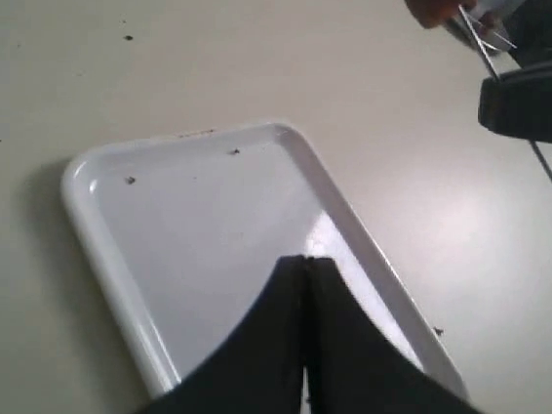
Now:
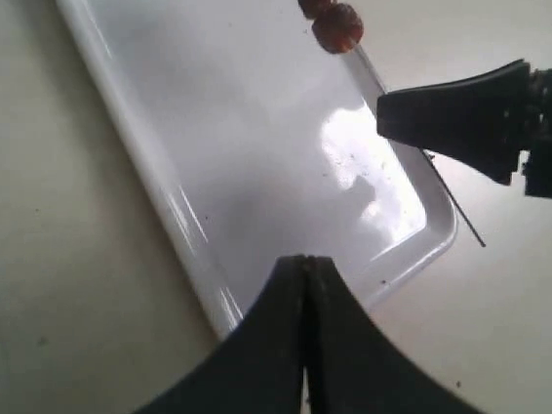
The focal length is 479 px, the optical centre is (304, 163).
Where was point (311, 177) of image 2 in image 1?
hidden
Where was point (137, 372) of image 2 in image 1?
out of view
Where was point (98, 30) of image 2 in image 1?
[123, 275]
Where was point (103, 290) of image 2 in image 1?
out of view
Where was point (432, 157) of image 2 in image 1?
[438, 332]
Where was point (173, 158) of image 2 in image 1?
hidden
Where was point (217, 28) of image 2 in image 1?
[230, 240]
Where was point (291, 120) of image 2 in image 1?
hidden
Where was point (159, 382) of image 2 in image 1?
out of view
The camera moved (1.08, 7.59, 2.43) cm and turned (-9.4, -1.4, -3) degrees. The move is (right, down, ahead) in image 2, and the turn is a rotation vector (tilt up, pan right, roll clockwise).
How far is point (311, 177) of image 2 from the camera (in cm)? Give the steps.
Same point in image 1: hidden, so can't triangulate
Depth by eye ≈ 28.1 cm
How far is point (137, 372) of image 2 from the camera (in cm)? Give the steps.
Same point in image 1: out of view, so can't triangulate
Depth by eye ≈ 19.0 cm
